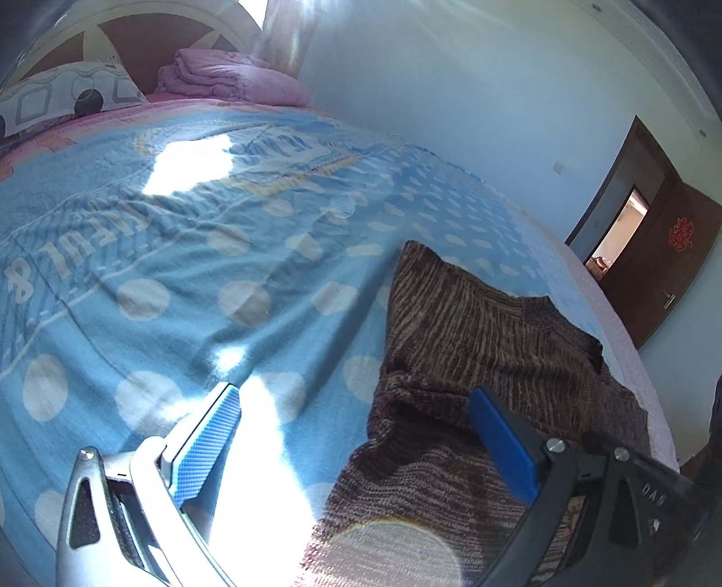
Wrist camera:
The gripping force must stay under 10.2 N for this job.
<question>Let me know the depth of the spot at (472, 295). [mm] No need to be exact. Say it as you would aloud.</question>
<answer>Two hundred eleven millimetres.</answer>
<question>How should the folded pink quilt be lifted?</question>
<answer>Support it from underneath</answer>
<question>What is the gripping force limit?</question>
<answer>The gripping force must stay under 10.2 N.</answer>
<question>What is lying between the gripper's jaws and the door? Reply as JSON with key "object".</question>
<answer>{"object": "brown knitted sweater"}</answer>
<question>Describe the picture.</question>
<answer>A gripper with blue-padded jaws reaches over a bed with a blue dotted bedspread and a brown knitted sweater on it, with an open brown door in the background.</answer>
<question>Figure out whether the spot at (230, 341) or the brown striped knitted sweater at (474, 343) is nearer the camera.</question>
<answer>The spot at (230, 341).</answer>
<question>Roughly how far is the blue dotted bedspread at (203, 280) from the spot at (375, 426) in the actual scene, in mm? No need to be exact. Say it as you would aloud.</question>
<answer>One hundred thirteen millimetres.</answer>
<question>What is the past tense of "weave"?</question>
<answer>Wove</answer>
<question>From the camera's point of view, is the blue dotted bedspread at (203, 280) more than 50 millimetres away? Return a boolean.</question>
<answer>True</answer>
